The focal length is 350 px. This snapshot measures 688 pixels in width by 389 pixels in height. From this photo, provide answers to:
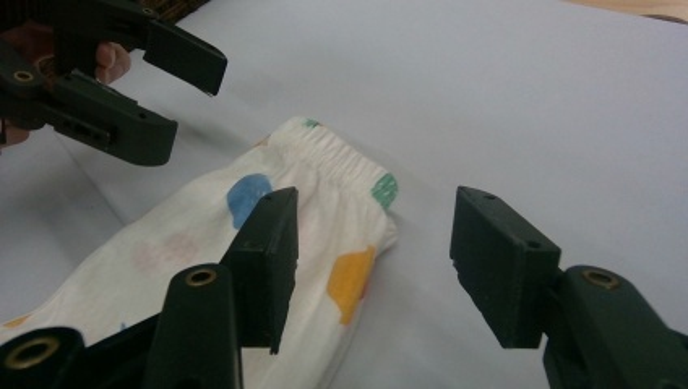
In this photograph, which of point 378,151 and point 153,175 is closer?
point 378,151

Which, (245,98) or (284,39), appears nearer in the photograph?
(245,98)

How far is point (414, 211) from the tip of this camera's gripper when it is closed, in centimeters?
6.6

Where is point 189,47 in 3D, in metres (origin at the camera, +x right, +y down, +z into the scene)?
(-0.079, -0.076, 0.180)

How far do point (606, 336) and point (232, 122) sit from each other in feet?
0.750

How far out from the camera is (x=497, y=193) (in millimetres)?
169

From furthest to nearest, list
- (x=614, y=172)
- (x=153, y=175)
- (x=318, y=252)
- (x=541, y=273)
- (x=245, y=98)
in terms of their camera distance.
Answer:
1. (x=245, y=98)
2. (x=153, y=175)
3. (x=614, y=172)
4. (x=318, y=252)
5. (x=541, y=273)

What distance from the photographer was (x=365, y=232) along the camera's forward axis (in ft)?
0.496

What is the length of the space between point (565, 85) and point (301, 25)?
19.9 centimetres

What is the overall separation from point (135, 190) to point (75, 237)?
0.042 metres

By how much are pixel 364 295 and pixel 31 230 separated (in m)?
0.215

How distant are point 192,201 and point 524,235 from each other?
14.5 centimetres

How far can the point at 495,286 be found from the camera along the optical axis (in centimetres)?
7.9

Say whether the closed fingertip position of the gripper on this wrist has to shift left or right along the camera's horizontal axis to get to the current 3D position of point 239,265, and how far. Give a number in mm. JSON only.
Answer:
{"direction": "left", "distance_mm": 29}

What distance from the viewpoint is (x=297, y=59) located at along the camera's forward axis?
0.861 feet

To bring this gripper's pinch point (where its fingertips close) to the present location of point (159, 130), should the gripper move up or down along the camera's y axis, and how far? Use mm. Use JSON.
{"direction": "up", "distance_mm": 34}

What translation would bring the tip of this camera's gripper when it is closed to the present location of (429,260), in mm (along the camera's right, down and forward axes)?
(30, 21, 46)

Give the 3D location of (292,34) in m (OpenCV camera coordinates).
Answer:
(-0.040, -0.129, 0.282)

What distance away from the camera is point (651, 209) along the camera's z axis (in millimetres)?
150

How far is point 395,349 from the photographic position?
0.465 feet

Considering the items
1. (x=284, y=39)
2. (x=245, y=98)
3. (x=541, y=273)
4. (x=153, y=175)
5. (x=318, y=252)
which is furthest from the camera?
(x=284, y=39)

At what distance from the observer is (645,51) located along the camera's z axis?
0.199 meters

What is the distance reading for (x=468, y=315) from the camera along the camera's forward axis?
0.469ft

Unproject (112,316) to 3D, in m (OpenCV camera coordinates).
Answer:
(-0.097, 0.051, 0.147)

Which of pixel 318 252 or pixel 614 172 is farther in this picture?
pixel 614 172

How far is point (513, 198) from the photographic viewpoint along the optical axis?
166 mm

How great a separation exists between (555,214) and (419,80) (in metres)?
0.115
